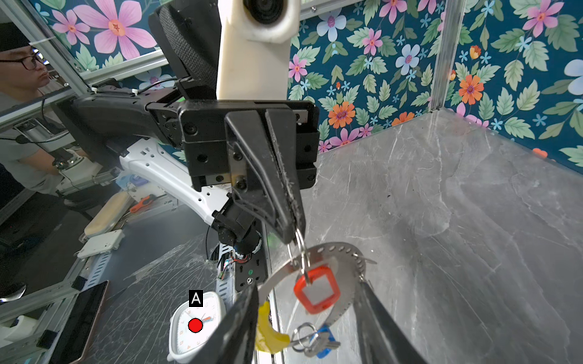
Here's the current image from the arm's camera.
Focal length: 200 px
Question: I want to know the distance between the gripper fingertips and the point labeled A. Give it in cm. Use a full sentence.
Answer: The straight-line distance between the gripper tips and the point labeled A is 40.1 centimeters.

